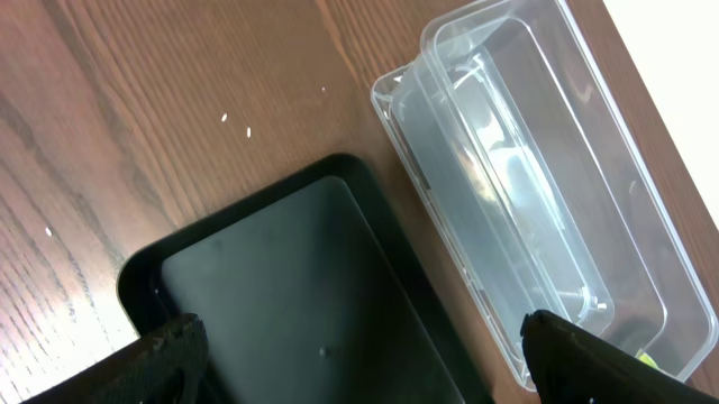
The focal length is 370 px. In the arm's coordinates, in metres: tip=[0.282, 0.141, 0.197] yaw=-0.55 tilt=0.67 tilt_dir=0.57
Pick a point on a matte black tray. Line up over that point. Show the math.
Matte black tray: pixel (293, 269)
Spot straight below the gripper: (274, 277)
Offset right in the picture: about 0.015 m
Offset up in the picture: about 0.006 m
Picture right, in the arm's axes = (cos(yaw), sin(yaw)) = (cos(-0.55), sin(-0.55)) = (0.853, -0.523)
Picture up, in the arm's axes = (-sin(yaw), cos(yaw)) = (0.523, 0.853)
Move = offset right * picture right + offset up * picture up = 0.015 * (0.853, -0.523) + 0.006 * (0.523, 0.853) = (0.016, -0.003) m
New position = tip + move = (0.282, 0.141) + (0.016, -0.003) = (0.298, 0.138) m
Distance to move = sqrt(0.016^2 + (-0.003)^2) = 0.016 m
Already lined up (within 0.02 m)? 0.016 < 0.02, so yes
